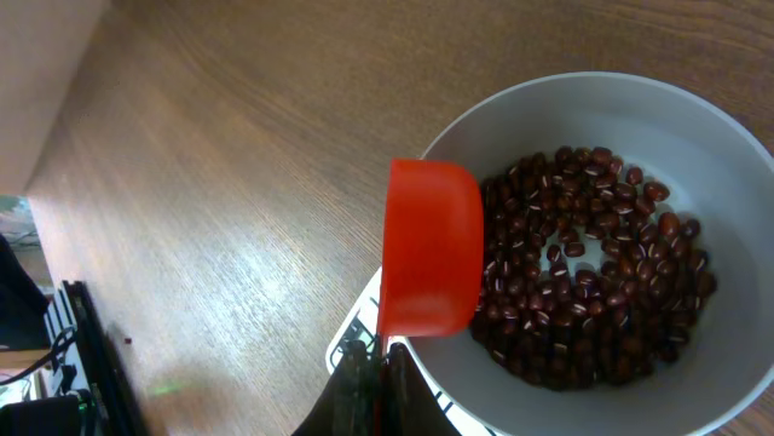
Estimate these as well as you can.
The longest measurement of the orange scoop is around 5.1 centimetres.
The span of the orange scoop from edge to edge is 2.7 centimetres.
